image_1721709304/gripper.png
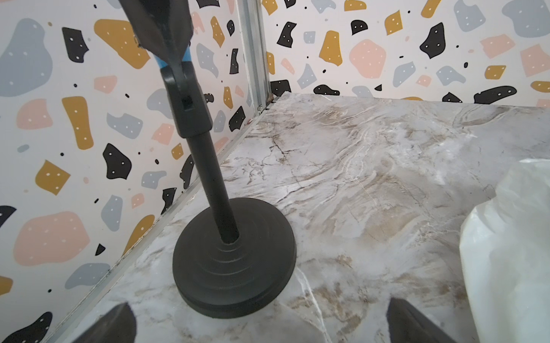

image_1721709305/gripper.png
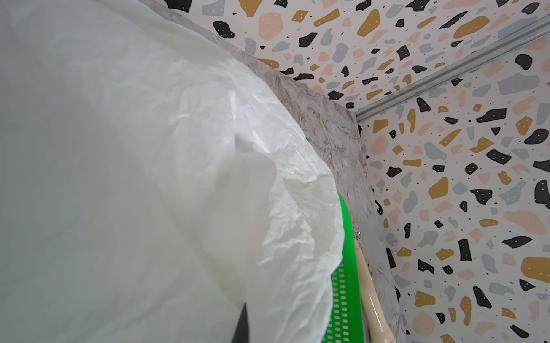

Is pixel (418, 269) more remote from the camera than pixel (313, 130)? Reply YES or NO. YES
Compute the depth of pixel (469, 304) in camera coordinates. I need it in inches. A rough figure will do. 27
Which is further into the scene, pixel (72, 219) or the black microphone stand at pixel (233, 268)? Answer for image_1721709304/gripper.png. pixel (72, 219)
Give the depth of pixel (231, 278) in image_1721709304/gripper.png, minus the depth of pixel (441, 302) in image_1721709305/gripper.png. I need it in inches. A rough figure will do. -20
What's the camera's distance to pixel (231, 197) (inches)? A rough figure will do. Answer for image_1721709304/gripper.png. 12
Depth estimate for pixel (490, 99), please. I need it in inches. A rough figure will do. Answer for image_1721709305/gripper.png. 27
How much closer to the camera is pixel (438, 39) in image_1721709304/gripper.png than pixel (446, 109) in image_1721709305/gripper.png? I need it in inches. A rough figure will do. 14
